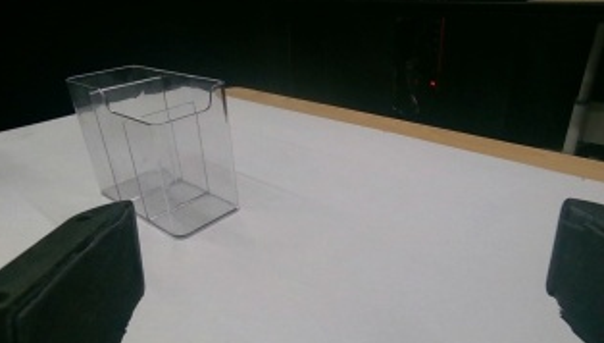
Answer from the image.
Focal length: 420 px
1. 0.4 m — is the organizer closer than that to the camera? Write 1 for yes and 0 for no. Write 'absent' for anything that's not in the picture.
1
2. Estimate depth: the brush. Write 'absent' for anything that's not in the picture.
absent
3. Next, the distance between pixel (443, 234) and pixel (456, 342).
0.098 m
